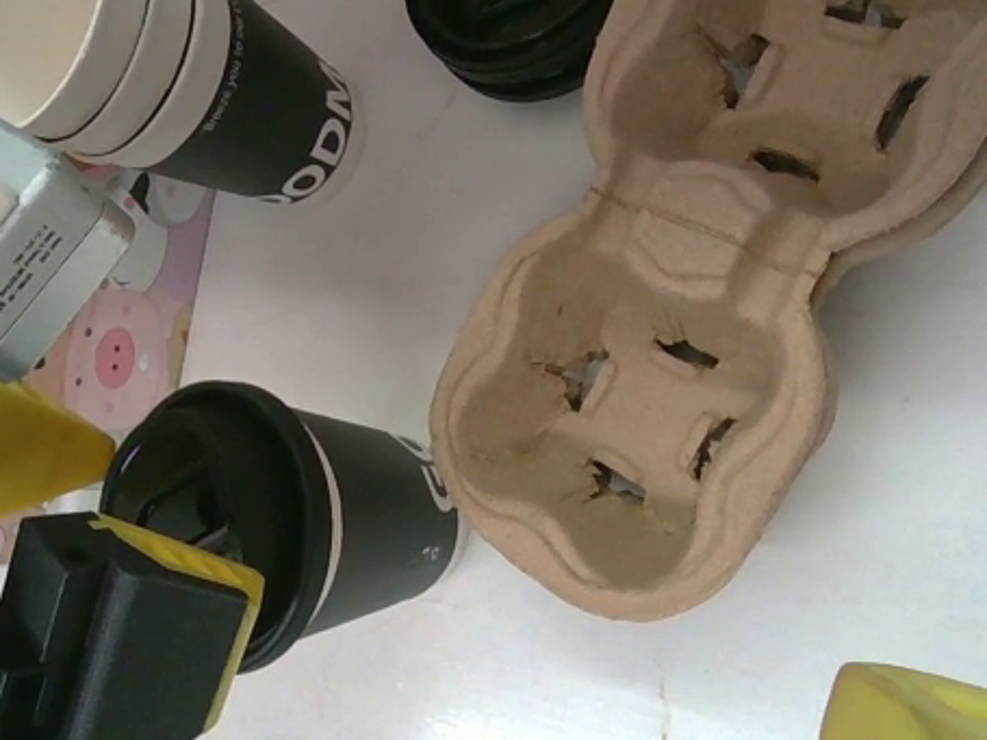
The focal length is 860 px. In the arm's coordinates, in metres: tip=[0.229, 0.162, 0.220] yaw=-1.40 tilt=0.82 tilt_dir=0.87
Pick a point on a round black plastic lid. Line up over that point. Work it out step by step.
Round black plastic lid: pixel (191, 474)
Where the gripper would land: (785, 576)
Offset right in the picture ≈ -0.133 m
Offset up in the picture ≈ 0.030 m
Picture right, in the arm's axes = (cos(yaw), sin(yaw)) = (cos(-1.40), sin(-1.40)) = (0.170, -0.985)
Picture up, in the arm's axes = (-sin(yaw), cos(yaw)) = (0.985, 0.170)
Move = offset right · picture right + offset up · picture up = -0.133 · (0.170, -0.985) + 0.030 · (0.985, 0.170) = (0.007, 0.136) m
New position = tip + move = (0.229, 0.162) + (0.007, 0.136) = (0.236, 0.298) m
Length of the move = √(0.007² + 0.136²) = 0.136 m
Lined up before moving (within 0.02 m)? 0.136 ≥ 0.02, so no
